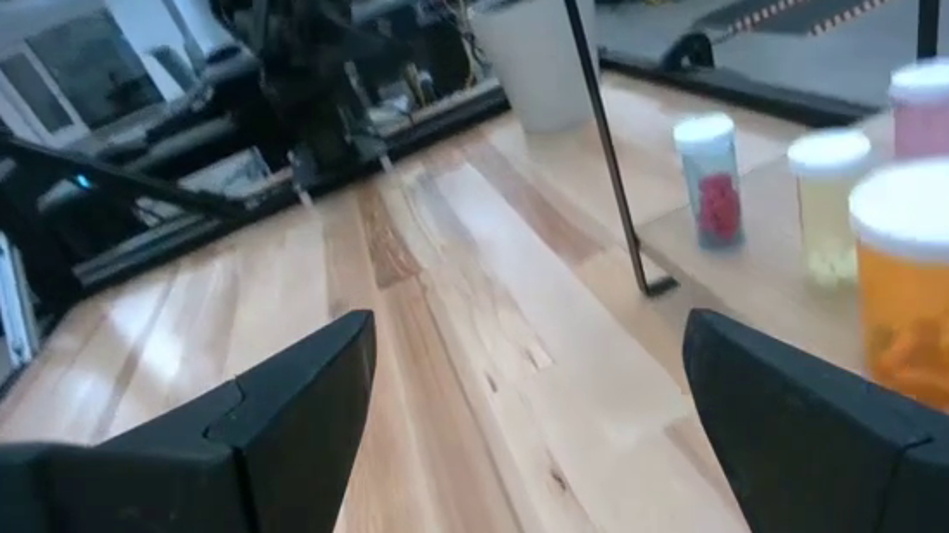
What's the horizontal offset of the white cap at (932,80) from the tool tip in this view (millimeters)? Return JSON. Positive means right.
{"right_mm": 168}

Is it an upward or downward move in the gripper's image to point at the white cap at (932,80)? Return JSON.
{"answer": "up"}

Give the two-axis move, ignoring depth, that centers the gripper on the small bottle at (706,132). Report lengths in millimeters. Return JSON. Count right and up as positive.
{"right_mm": 89, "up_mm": 13}

What is the forward (approach-axis) distance from the jaw tips to the small bottle at (706,132) (millimeters)? Return JSON.
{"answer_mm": 156}

